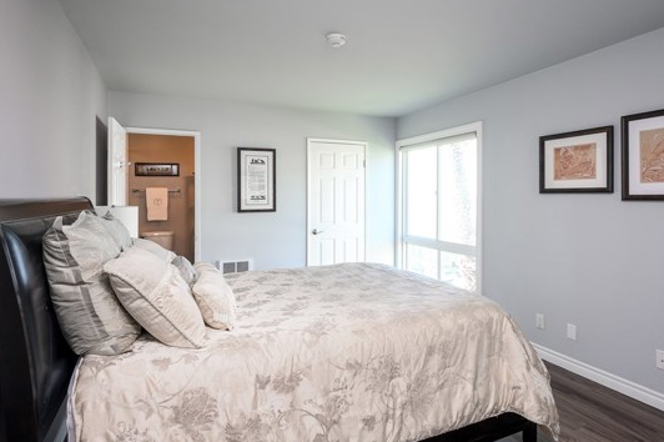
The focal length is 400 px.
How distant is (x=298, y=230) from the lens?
16.3ft

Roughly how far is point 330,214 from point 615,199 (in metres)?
3.14

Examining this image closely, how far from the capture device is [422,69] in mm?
3340

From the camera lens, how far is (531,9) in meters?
2.24

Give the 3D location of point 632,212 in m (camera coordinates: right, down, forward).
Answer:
(2.12, -0.06, 2.69)

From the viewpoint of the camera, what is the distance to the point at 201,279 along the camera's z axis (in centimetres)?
200

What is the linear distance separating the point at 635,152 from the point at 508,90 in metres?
1.34

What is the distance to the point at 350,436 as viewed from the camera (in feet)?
5.62

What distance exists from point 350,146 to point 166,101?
2.21 meters

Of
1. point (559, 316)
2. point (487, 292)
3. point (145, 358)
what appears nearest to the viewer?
point (145, 358)

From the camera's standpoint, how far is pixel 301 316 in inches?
77.7

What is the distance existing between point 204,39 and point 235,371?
2256mm

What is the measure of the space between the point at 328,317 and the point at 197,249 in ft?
9.76

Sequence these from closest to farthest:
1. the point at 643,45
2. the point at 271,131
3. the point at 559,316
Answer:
1. the point at 643,45
2. the point at 559,316
3. the point at 271,131

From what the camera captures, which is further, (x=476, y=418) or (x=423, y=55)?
(x=423, y=55)

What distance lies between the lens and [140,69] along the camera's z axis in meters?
3.45

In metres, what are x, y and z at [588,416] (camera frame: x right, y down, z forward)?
(1.63, 1.24, 2.44)

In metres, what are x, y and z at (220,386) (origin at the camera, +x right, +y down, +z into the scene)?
(-0.41, 0.62, 1.51)

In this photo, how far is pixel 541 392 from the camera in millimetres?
2038

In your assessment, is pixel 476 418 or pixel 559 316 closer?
pixel 476 418

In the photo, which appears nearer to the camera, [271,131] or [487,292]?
[487,292]

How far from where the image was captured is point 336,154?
16.8 feet

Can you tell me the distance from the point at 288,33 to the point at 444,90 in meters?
2.00
